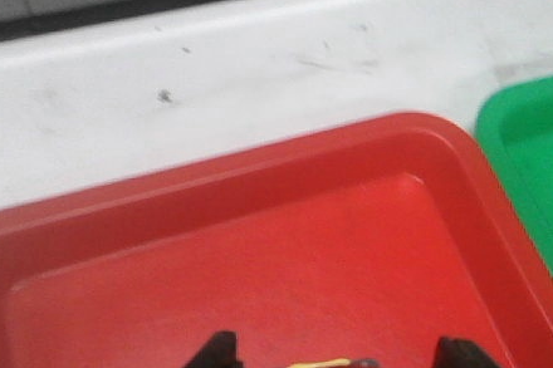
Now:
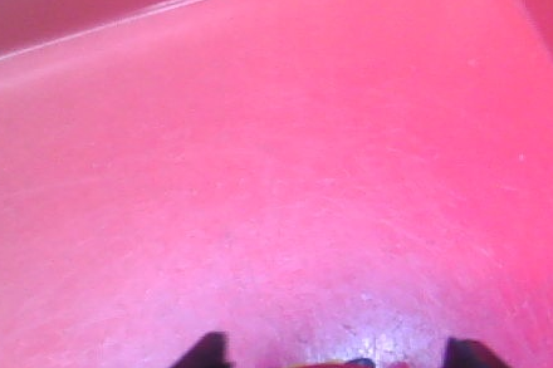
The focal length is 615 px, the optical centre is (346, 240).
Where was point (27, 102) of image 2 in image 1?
[165, 269]
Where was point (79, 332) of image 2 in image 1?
out of view
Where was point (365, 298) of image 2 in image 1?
out of view
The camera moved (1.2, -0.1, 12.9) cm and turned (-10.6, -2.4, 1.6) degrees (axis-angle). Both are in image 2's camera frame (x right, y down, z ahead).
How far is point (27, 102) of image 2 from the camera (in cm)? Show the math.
Match in image 1: (165, 269)
Lens distortion: small
Without the rotation = (165, 269) rotated by (10.6, 2.4, -1.6) degrees = (191, 160)
Parallax in x = 191 - 27 = 164 px
Pixels from centre = 191 - 346 = -155 px
Depth = (focal length * move right - pixels from centre * move ahead) / parallax = (615 * 1.2 - (-155) * 12.9) / 164 = (738 - (-1999.5)) / 164 = 2737.5 / 164 = 16.7 cm
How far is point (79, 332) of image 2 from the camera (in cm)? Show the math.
Match in image 1: out of view, so can't triangulate
Depth by eye ~ 15.3 cm
